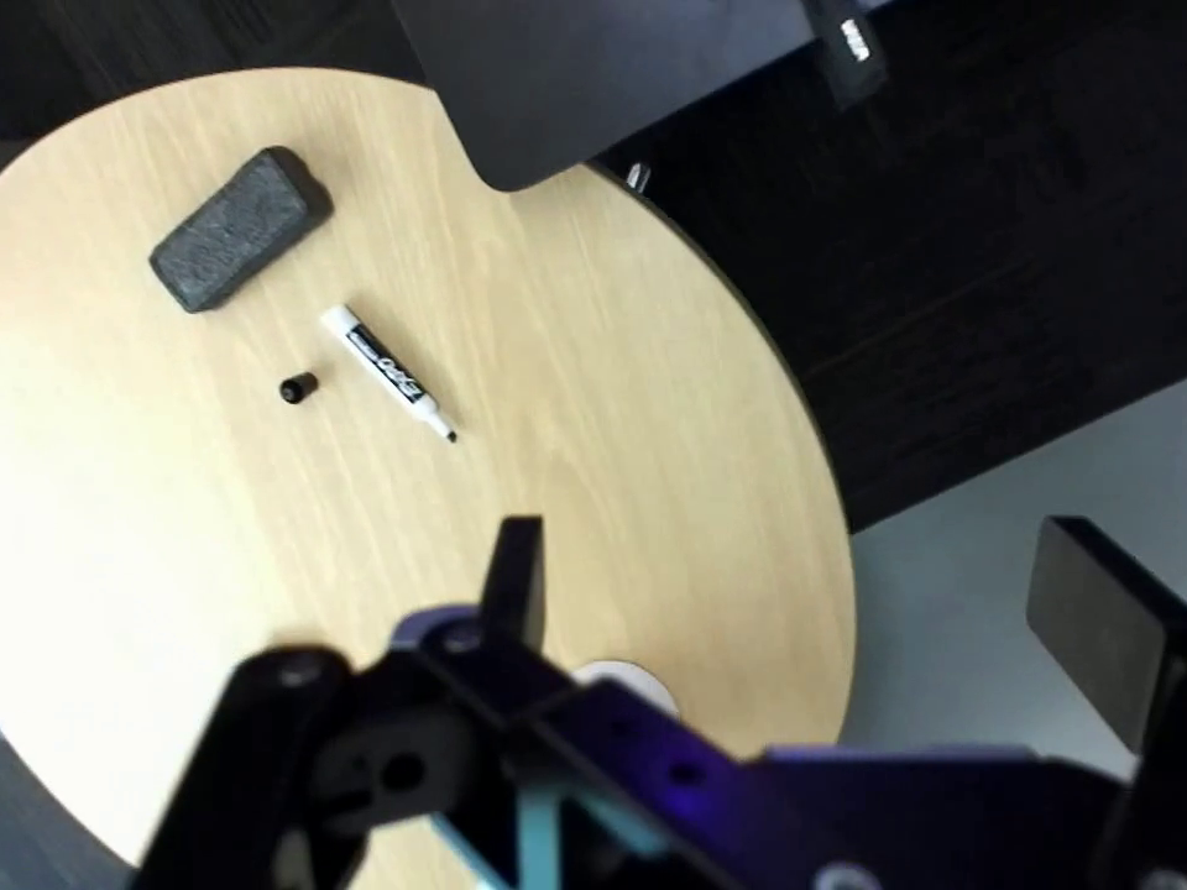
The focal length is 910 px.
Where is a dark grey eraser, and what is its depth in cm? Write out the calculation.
Location: (240, 230)
Edge pixels: (209, 197), (267, 264)
Apparent size = sqrt((267 - 209)^2 + (264 - 197)^2) = 89 px
Real size: about 5.5 cm
Distance = focal length * real size / apparent size = 910 * 5.5 / 89 = 56.2 cm
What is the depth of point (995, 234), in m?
1.167
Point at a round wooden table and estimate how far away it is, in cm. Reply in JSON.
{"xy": [633, 372], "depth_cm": 59.2}
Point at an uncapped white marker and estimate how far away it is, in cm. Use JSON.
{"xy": [390, 372], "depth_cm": 61.2}
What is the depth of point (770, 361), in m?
0.574
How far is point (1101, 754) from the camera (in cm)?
65.9
